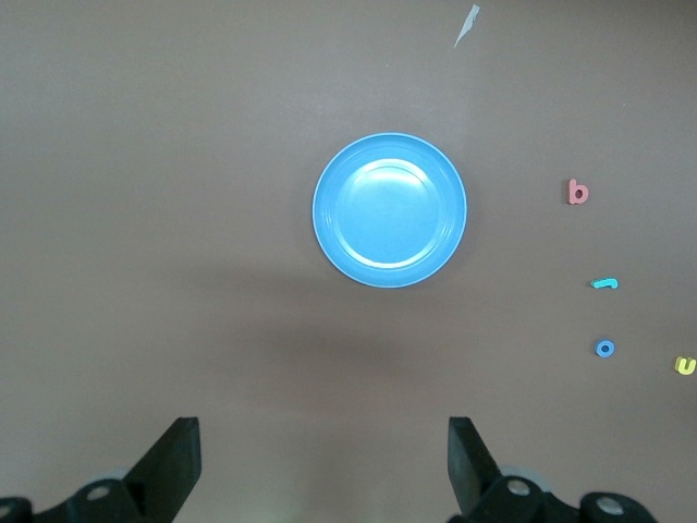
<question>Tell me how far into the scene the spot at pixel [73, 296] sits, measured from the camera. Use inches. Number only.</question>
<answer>22.7</answer>
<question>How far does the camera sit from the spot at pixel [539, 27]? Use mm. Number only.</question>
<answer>524</answer>
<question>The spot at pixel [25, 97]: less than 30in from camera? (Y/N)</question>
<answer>Y</answer>
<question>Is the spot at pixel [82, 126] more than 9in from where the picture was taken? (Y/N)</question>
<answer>Y</answer>
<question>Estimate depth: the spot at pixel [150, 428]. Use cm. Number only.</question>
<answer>60.8</answer>
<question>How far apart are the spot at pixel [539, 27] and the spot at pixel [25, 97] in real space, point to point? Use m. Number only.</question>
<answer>0.655</answer>
